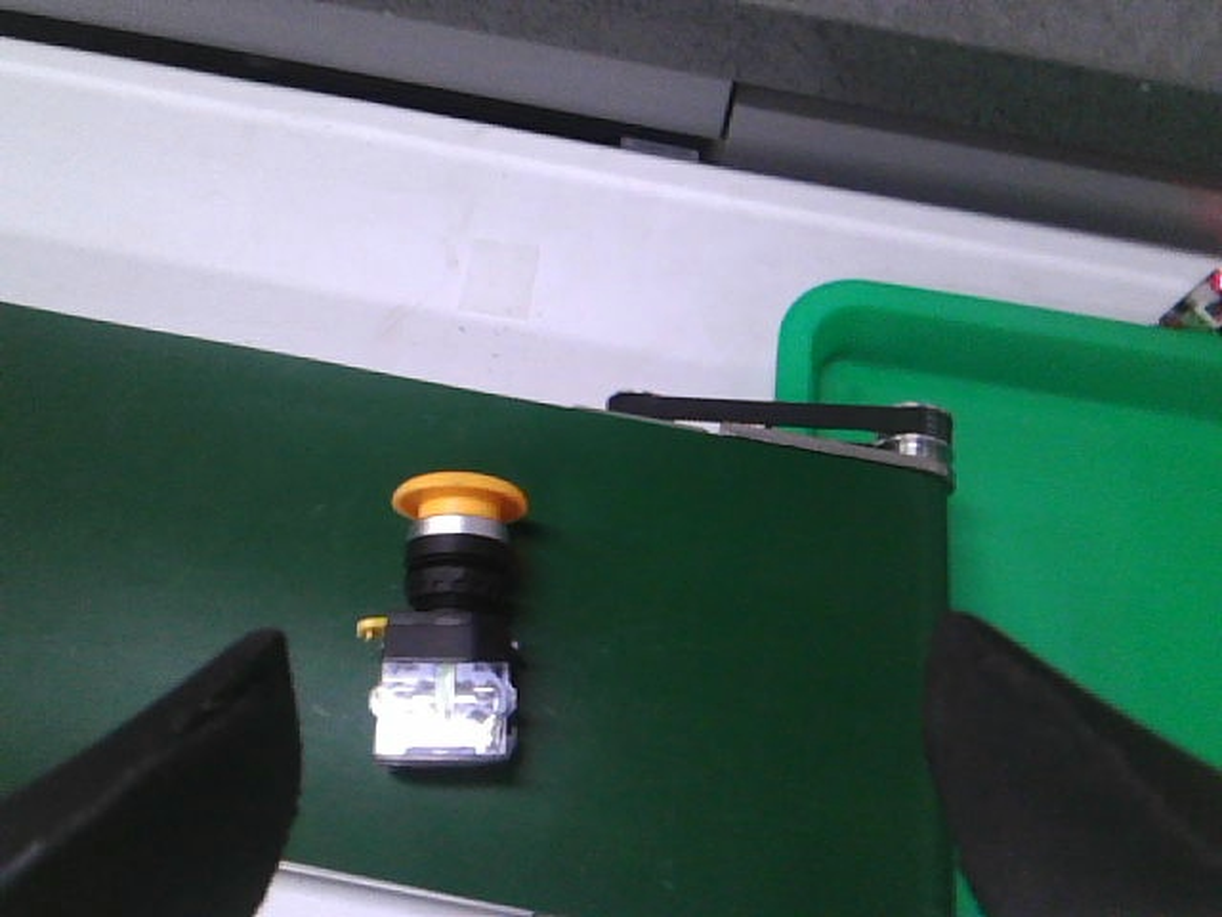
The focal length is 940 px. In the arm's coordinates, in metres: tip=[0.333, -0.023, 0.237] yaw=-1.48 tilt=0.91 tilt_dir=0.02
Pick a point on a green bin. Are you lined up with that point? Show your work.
Green bin: pixel (1070, 480)
Where the gripper would land if lowered straight down: (581, 865)
Offset right in the picture ≈ 0.202 m
Offset up in the picture ≈ 0.151 m
Picture right, in the arm's axes = (cos(yaw), sin(yaw)) = (cos(-1.48), sin(-1.48)) = (0.091, -0.996)
Picture up, in the arm's axes = (-sin(yaw), cos(yaw)) = (0.996, 0.091)
Move = offset right * picture right + offset up * picture up = 0.202 * (0.091, -0.996) + 0.151 * (0.996, 0.091) = (0.169, -0.187) m
Goal = tip + move = (0.333, -0.023) + (0.169, -0.187) = (0.502, -0.210) m
Distance to move = sqrt(0.169^2 + (-0.187)^2) = 0.252 m
Lined up (within 0.02 m)? 0.252 >= 0.02, so no
